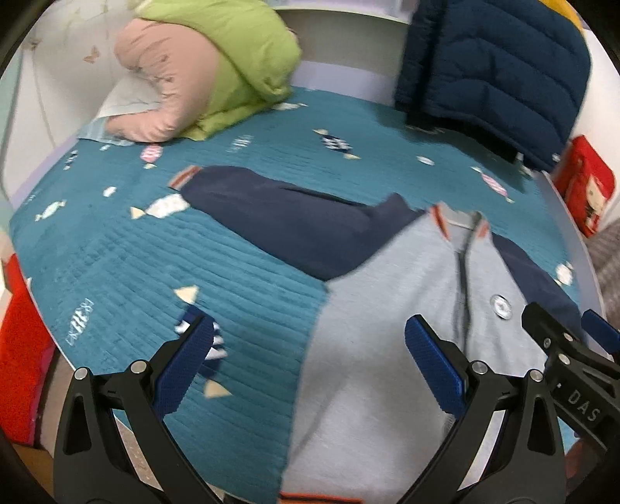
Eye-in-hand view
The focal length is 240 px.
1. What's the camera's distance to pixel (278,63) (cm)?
It's roughly 55.0cm from the lens.
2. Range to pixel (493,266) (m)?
0.365m, roughly.
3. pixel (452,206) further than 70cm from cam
Nope
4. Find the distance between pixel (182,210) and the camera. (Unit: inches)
The depth is 16.5in.
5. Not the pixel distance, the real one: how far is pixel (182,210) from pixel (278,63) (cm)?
It comes to 52.4cm.
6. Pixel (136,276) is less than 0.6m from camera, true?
Yep
